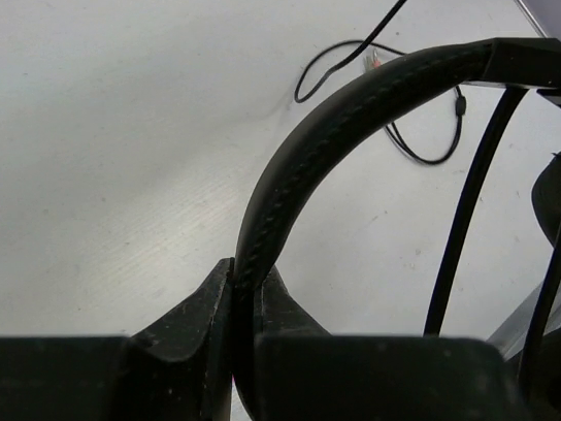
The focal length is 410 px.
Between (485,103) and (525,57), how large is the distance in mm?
396

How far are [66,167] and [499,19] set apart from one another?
51.2 cm

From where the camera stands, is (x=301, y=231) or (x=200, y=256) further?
(x=301, y=231)

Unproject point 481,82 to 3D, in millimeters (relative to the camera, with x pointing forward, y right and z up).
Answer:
(109, 53, 34)

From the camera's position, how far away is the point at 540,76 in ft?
0.363

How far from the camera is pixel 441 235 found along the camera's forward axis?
0.396m

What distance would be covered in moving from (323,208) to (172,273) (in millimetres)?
142

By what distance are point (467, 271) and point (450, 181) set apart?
0.092 meters

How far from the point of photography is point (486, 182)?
1.417 ft

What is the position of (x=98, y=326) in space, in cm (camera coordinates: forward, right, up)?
(28.1, -13.1, -8.3)

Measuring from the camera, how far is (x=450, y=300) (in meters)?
0.381

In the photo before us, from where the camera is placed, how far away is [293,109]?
379 millimetres

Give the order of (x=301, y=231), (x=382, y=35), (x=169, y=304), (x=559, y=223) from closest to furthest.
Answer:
1. (x=559, y=223)
2. (x=169, y=304)
3. (x=301, y=231)
4. (x=382, y=35)

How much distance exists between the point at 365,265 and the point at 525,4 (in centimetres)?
43.4

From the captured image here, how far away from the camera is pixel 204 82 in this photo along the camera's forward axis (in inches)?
14.05

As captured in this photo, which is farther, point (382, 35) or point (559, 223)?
point (382, 35)

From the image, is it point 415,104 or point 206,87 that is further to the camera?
point 206,87

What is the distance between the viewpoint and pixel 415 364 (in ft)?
0.103

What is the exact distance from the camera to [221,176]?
340 millimetres

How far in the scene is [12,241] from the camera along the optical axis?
27.7cm

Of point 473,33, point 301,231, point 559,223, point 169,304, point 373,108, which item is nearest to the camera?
point 373,108

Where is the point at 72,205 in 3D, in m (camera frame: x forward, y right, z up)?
(0.296, -0.156, 0.004)

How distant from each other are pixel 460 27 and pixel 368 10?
0.119 metres
